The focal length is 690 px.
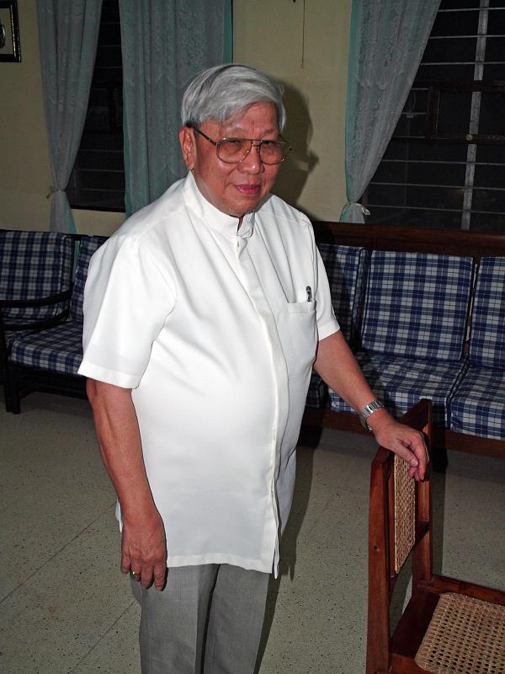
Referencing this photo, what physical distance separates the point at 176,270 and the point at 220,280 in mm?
98

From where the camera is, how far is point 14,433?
3.54 metres

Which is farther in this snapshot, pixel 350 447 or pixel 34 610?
pixel 350 447

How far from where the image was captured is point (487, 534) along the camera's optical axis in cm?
266

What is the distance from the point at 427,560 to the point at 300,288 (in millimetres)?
681

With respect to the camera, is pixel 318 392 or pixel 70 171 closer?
pixel 318 392

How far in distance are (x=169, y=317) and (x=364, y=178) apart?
2913 millimetres

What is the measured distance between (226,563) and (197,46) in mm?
3418

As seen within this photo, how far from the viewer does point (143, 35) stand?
4137 mm

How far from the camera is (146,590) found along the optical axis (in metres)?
1.38

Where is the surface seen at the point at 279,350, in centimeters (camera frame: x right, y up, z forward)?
(5, -3, 131)

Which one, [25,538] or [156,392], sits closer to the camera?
[156,392]

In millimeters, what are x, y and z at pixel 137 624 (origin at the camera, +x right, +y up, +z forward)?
(-361, -904, 2162)

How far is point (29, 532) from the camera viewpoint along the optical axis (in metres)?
2.66

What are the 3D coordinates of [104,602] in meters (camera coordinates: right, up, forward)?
(-0.49, -0.88, 2.27)

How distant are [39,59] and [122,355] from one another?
411 cm

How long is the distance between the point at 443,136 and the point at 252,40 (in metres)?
1.24

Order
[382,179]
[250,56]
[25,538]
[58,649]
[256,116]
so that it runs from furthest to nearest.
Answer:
1. [382,179]
2. [250,56]
3. [25,538]
4. [58,649]
5. [256,116]

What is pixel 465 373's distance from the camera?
3193 mm

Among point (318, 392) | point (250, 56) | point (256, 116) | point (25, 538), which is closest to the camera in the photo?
point (256, 116)

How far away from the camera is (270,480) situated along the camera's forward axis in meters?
1.37

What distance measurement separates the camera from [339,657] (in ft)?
6.68

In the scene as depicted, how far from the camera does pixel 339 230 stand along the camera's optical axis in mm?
3727
